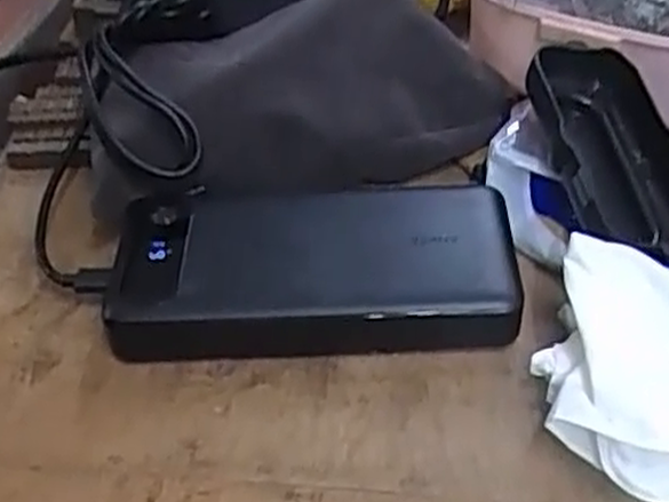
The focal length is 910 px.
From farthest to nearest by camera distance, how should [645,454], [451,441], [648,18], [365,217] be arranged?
1. [648,18]
2. [365,217]
3. [451,441]
4. [645,454]

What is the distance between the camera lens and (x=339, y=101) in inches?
15.33

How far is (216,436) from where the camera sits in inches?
12.79

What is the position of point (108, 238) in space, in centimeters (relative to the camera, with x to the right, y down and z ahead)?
(-9.7, -0.5, 39.5)

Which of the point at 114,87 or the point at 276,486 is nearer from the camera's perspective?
the point at 276,486

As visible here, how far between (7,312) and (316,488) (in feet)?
0.488

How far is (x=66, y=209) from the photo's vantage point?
409 millimetres

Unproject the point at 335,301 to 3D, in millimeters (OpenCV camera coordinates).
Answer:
(1, 19, 337)

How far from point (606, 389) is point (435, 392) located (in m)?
0.066

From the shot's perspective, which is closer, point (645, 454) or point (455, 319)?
point (645, 454)

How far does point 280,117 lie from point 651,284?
0.166 metres

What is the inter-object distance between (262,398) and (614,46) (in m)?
0.218

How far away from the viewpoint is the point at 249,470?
12.35 inches

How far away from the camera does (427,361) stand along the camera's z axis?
343mm

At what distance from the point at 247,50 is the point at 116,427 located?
0.559 ft

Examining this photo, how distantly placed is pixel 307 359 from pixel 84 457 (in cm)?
8.6

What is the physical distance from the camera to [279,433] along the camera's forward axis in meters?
0.324

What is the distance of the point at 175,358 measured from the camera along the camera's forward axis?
348mm

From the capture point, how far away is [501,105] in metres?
0.424

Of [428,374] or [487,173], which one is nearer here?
[428,374]

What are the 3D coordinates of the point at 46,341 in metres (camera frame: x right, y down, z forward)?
(-0.111, 0.035, 0.359)

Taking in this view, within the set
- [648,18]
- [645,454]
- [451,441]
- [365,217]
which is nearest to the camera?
[645,454]

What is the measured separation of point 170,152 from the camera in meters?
0.369
